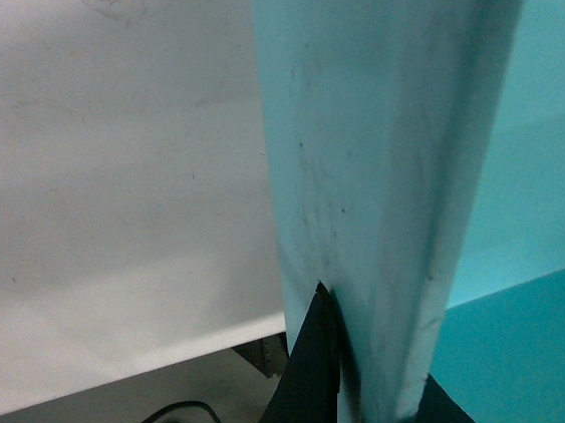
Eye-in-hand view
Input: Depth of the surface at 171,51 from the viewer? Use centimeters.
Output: 19.3 centimeters
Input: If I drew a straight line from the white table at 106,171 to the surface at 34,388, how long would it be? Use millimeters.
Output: 165 millimeters
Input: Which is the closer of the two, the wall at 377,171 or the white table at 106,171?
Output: the wall
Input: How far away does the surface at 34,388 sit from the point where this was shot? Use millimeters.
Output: 272 millimeters
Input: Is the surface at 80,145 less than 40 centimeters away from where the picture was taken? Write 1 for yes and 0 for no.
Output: 1
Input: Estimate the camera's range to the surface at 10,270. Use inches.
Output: 9.0 inches
